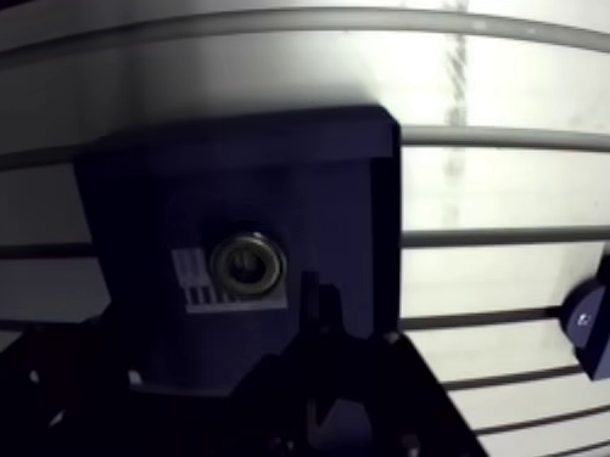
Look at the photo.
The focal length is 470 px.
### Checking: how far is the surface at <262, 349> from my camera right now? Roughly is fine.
roughly 23 centimeters

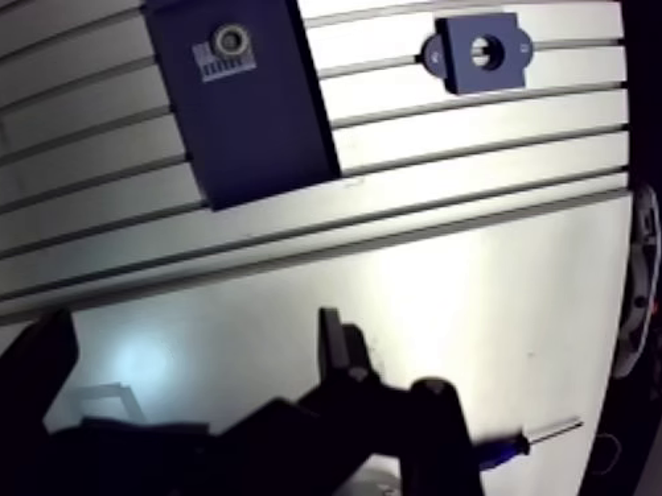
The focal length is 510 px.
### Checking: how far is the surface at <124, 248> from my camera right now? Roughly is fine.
roughly 49 centimeters

